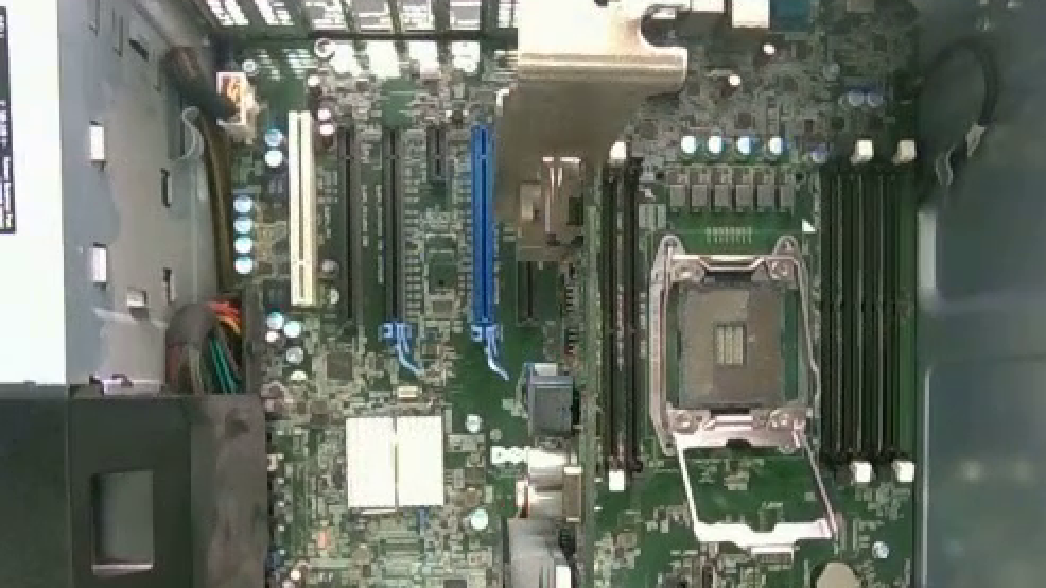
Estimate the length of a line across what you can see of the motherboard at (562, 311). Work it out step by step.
True size ≈ 31.1 cm
Edge pixels: (250, 318), (914, 305)
Size in the image = √((914 - 250)² + (318 - 305)²) = 664 px
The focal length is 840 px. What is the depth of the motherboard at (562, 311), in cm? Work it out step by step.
Depth = focal length · true size / size in the image = 840 · 31.1 / 664 = 39.3 cm
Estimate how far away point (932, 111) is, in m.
0.381
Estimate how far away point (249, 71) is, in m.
0.380
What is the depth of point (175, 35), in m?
0.334
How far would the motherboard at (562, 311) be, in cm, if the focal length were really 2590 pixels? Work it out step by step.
Depth = focal length · true size / size in the image = 2590 · 31.1 / 664 = 121.3 cm
